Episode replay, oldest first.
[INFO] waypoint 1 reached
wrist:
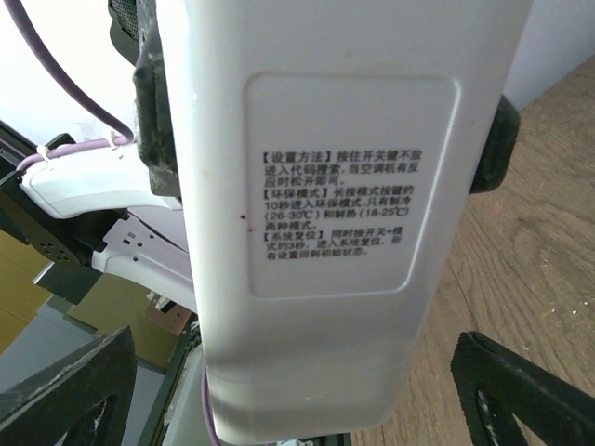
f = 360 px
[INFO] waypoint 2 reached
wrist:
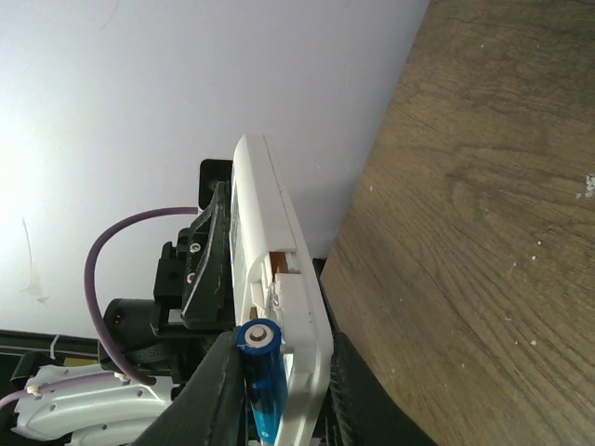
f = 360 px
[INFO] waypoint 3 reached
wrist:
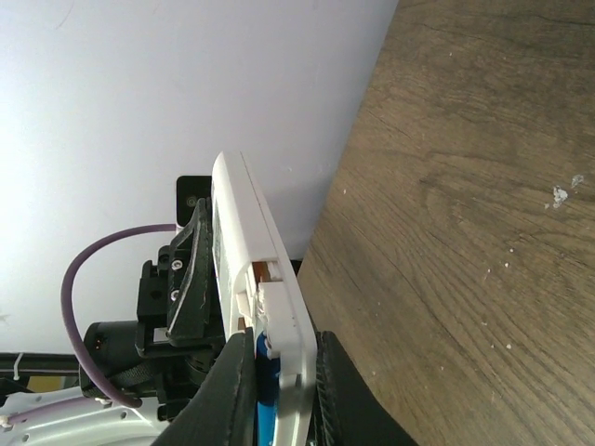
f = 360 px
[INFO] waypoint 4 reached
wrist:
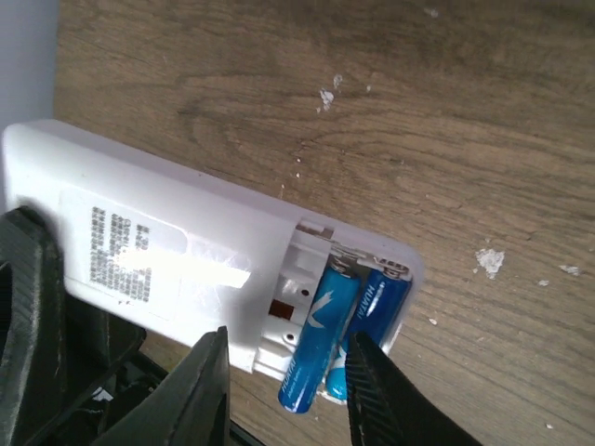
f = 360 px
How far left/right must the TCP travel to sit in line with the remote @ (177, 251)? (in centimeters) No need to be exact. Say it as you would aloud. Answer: Three centimetres left.
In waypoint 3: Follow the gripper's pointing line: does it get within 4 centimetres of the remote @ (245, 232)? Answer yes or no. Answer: Yes.
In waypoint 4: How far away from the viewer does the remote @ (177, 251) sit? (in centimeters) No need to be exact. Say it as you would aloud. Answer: Ten centimetres.
